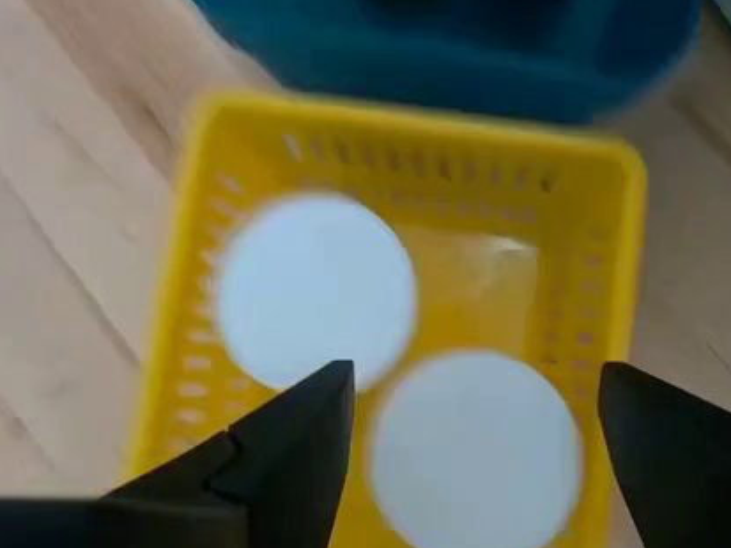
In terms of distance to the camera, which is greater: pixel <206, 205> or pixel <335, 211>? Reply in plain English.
Farther: pixel <206, 205>

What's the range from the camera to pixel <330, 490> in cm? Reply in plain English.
It's roughly 8.8 cm from the lens.

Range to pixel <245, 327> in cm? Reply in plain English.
Looks like 12.8 cm.

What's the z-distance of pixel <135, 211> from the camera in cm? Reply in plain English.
Maybe 20.7 cm.

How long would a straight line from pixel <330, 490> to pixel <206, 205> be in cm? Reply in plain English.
About 8.8 cm, straight-line.

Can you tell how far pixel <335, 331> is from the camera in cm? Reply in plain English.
Approximately 12.5 cm.

